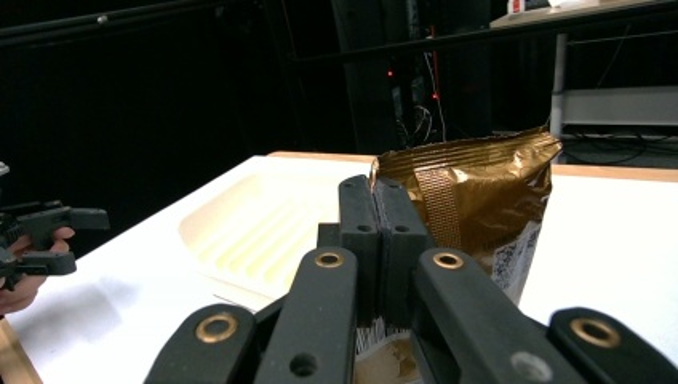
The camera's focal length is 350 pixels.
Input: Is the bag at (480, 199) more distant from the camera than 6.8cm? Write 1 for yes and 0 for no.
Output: 1
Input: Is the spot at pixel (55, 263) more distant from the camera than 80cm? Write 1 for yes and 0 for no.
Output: 0
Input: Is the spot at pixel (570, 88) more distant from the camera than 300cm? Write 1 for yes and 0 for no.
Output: 0
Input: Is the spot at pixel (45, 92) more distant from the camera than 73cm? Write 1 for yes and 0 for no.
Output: 1
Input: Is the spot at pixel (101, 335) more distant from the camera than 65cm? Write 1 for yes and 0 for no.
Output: 0
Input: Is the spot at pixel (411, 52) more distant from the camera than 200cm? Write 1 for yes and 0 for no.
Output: 0
